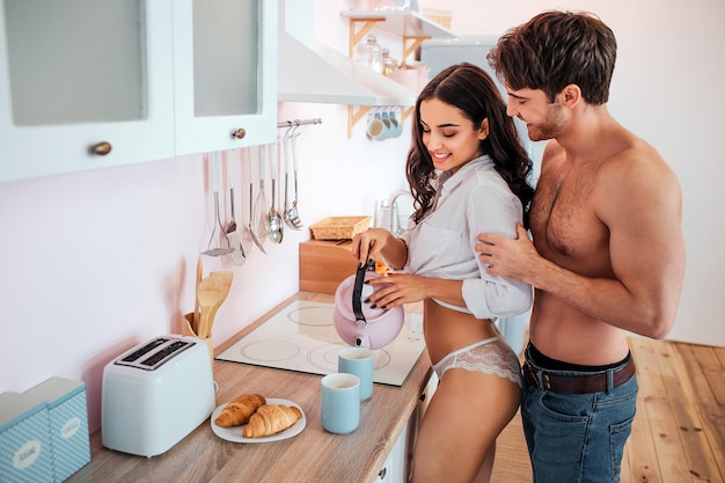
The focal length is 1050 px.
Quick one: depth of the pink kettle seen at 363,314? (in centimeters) It's about 245.7 centimeters away.
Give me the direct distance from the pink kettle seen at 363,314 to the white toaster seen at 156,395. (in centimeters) Straight line: 56.9 centimeters.
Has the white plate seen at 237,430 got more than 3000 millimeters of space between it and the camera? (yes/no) no
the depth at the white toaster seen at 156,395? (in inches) The depth is 82.1 inches.
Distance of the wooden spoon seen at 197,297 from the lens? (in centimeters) Maybe 245.4 centimeters.
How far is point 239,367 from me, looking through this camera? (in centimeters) About 256.8 centimeters.
